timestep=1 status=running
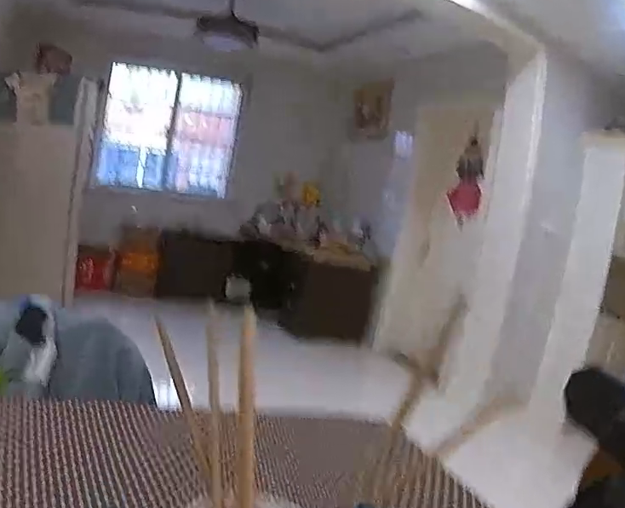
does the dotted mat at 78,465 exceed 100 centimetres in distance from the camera No.
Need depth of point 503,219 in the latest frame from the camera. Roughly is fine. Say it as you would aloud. Three hundred twenty-one centimetres.
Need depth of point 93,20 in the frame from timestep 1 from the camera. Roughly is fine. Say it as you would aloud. Four hundred nineteen centimetres.
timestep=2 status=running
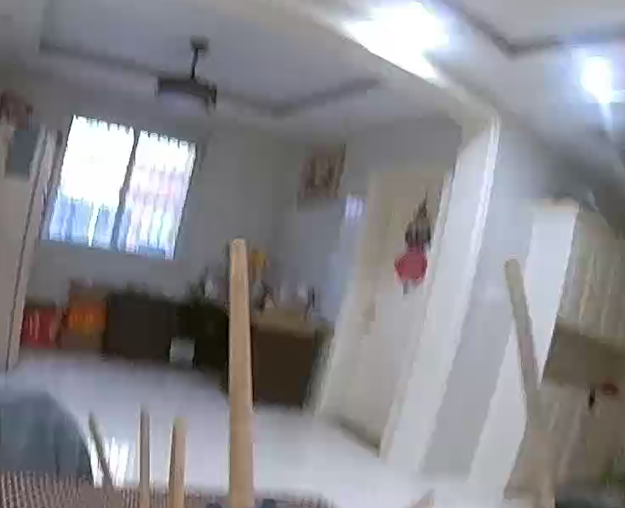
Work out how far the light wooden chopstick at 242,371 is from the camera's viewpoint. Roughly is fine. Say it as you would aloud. Fourteen centimetres.
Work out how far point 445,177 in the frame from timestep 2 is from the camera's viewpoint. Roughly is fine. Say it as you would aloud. Three hundred seventy-seven centimetres.
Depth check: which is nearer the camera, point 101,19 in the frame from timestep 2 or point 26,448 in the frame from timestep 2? Point 26,448 in the frame from timestep 2.
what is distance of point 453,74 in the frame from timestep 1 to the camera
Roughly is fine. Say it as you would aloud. Three hundred ninety-two centimetres.
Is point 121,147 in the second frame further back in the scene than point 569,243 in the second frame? Yes.
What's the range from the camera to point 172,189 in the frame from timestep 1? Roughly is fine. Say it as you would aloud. Four hundred eighty-eight centimetres.
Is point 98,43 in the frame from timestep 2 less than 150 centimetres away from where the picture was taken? No.
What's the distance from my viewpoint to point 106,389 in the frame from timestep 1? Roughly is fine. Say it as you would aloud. Sixty-six centimetres.
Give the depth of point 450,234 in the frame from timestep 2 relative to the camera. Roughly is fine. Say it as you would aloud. Three hundred forty centimetres.
